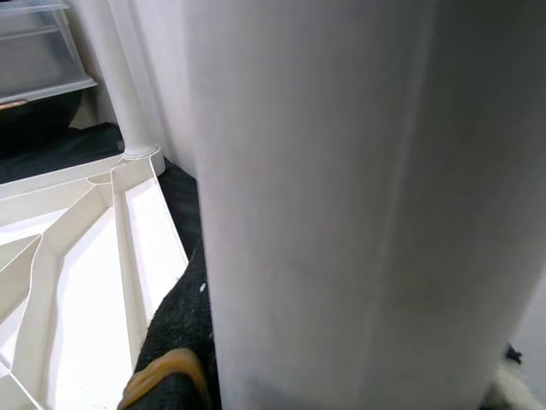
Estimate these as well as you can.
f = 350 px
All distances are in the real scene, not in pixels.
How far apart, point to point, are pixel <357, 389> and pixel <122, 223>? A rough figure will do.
A string stretched from pixel <357, 389> to pixel <122, 223> would measure 31 cm.
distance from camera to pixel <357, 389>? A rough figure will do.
The image puts pixel <357, 389> at a depth of 6 cm.
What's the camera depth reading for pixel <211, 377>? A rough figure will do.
Looking through the camera, pixel <211, 377> is about 6 cm away.
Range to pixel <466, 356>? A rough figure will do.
Relative to the camera, pixel <466, 356> sits at a depth of 6 cm.
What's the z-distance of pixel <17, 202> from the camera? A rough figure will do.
Looking through the camera, pixel <17, 202> is about 39 cm away.
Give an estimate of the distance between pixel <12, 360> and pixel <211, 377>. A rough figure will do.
Pixel <211, 377> lies at a distance from pixel <12, 360> of about 22 cm.
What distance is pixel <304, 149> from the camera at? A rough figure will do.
Along the camera's viewing axis, pixel <304, 149> is 5 cm out.
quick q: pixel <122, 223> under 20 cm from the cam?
no
